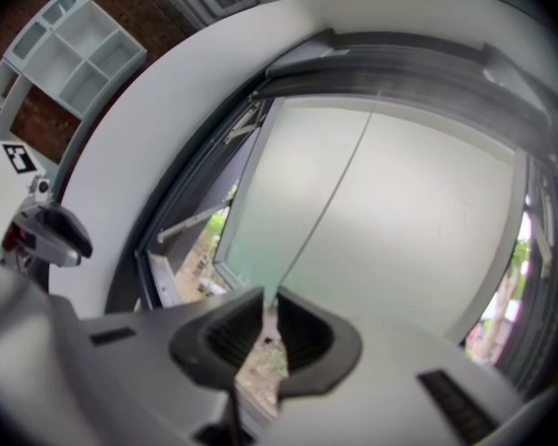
Question: Point (330,265) and point (402,157): distance in inches?
Answer: about 13.3 in

Question: What is the true 3D distance from point (303,233) to point (156,111) in inches?
Answer: about 22.4 in

Question: depth from camera for point (303,233)
Answer in inches.
Answer: about 17.4 in

Question: distance camera point (368,190)
Answer in inches.
Answer: about 13.6 in

Question: Tell me if point (156,111) is nearer to the camera than 27 in. Return a boolean.
Answer: true

